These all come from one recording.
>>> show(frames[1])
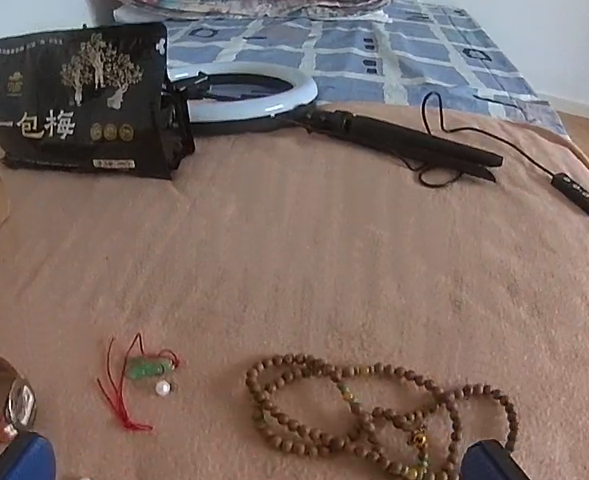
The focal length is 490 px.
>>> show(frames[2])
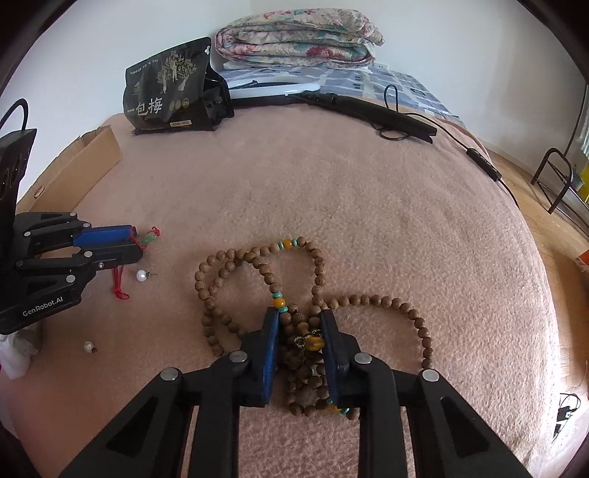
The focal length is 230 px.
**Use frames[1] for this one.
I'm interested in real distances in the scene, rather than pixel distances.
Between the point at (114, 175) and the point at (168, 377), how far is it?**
~26.9 cm

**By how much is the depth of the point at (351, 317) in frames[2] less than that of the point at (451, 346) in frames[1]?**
17.8 cm

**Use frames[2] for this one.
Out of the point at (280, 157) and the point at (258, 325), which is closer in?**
the point at (258, 325)

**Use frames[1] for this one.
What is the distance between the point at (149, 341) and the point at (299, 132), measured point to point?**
~32.4 cm

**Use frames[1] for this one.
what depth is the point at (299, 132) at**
~54.7 cm

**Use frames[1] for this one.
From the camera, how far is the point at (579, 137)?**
~144.0 cm

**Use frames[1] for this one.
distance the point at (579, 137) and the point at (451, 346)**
~149.4 cm

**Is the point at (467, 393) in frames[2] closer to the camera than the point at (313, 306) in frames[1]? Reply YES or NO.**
YES

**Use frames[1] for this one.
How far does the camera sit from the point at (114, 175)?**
~47.4 cm

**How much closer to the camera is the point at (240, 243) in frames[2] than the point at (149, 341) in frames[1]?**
14.5 cm

